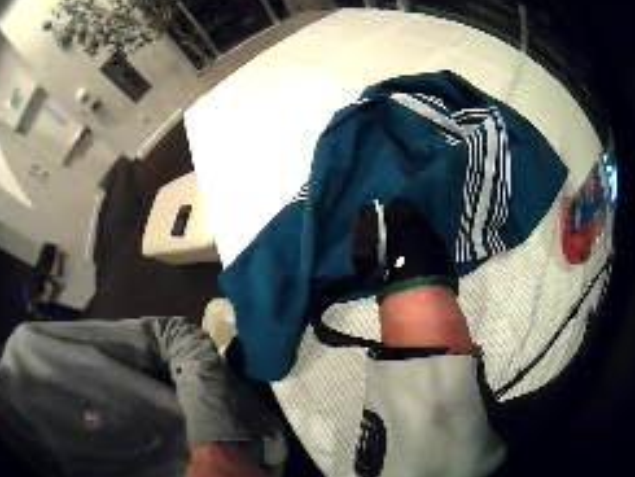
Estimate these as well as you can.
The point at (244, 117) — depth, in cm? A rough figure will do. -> 40
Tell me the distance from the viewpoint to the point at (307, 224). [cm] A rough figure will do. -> 19
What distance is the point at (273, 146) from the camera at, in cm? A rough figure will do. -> 33
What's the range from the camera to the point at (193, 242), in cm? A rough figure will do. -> 73
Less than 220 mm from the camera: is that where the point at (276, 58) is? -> No
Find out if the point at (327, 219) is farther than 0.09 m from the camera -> Yes
